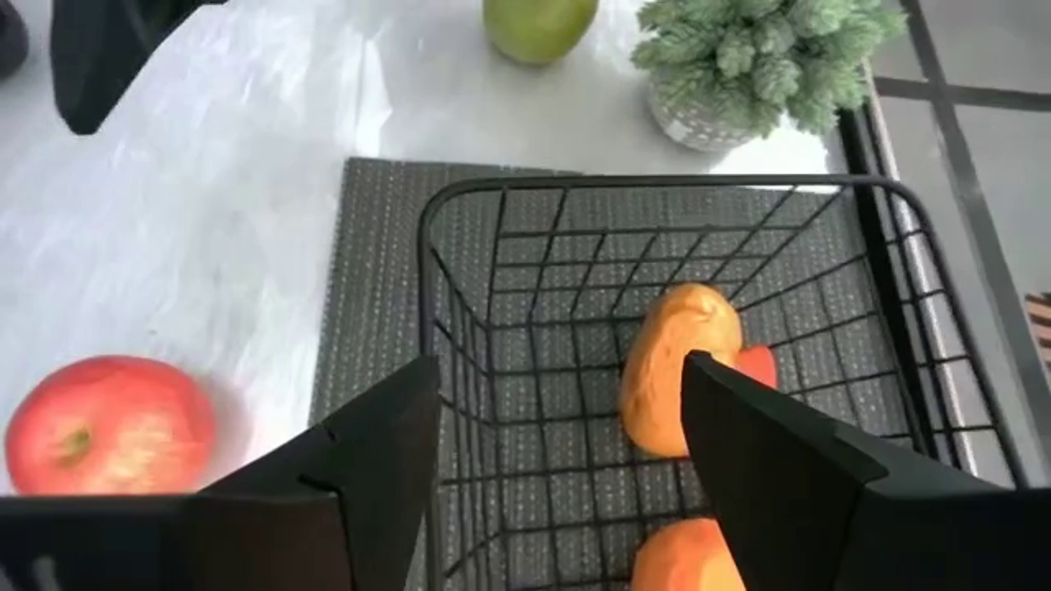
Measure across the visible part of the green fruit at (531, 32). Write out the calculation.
Physical size ≈ 6.6 cm
Opposite edges: (488, 32), (583, 32)
Size in pixels = 583 - 488 = 95 px
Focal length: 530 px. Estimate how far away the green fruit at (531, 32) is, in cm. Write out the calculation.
Depth = focal length × physical size / size in pixels = 530 × 6.6 / 95 = 36.8 cm
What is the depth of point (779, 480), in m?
0.072
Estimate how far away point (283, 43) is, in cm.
37.9
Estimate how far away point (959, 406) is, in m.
0.330
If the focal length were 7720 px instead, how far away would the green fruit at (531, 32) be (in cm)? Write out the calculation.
Depth = focal length × physical size / size in pixels = 7720 × 6.6 / 95 = 536.3 cm
